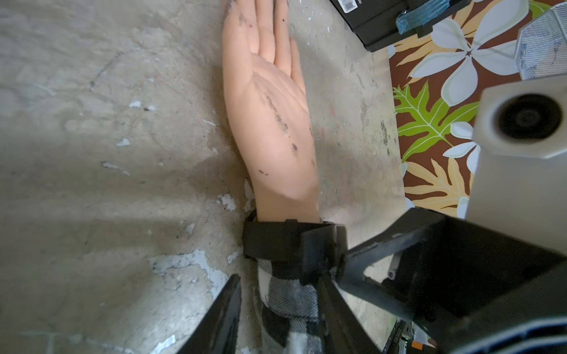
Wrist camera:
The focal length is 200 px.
**Before grasping the watch at pixel [273, 242], what lateral and vertical alignment move is needed?**
0.2 inches left and 0.1 inches up

**Before grasping the checked sleeve at pixel [291, 300], what lateral and vertical alignment move is needed?
(a) 0.2 inches right and 0.9 inches up
(b) 0.2 inches right and 0.9 inches down**
b

**Estimate how much forward motion is left before the fingertips draw even with the checked sleeve at pixel [291, 300].**
0.3 inches

**How far past the fingertips, in the pointing direction, is the watch at pixel [273, 242]?**
1.0 inches

